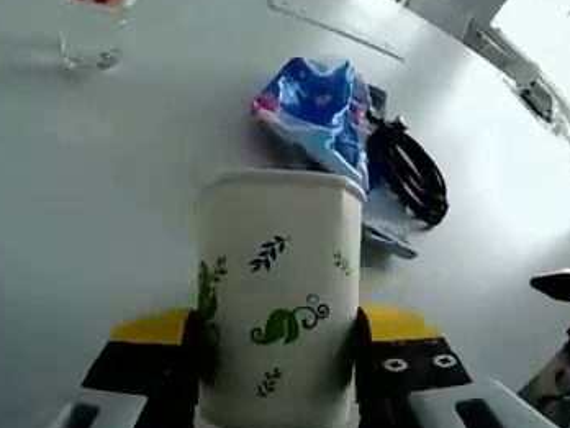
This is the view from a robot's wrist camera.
Question: Is it the case that pixel column 135, row 245 is closer to the camera than pixel column 318, row 335?
Answer: No

Question: Is it the case that pixel column 308, row 369 is closer to the camera than pixel column 446, row 174?
Answer: Yes

Question: Is it the case that pixel column 117, row 135 is closer to the camera than pixel column 15, row 330?
Answer: No

Question: How much distance separates the camera from pixel column 243, row 187? (Unit: cm) Leave out the unit.
Answer: 10

Question: How much is the distance from pixel column 135, row 245 to pixel column 318, row 335? (Unit: cm) Leave out the unit.
Answer: 12

Question: Pixel column 243, row 187 is how far from pixel column 117, row 135? (Unit: cm) Leave out the unit.
Answer: 15

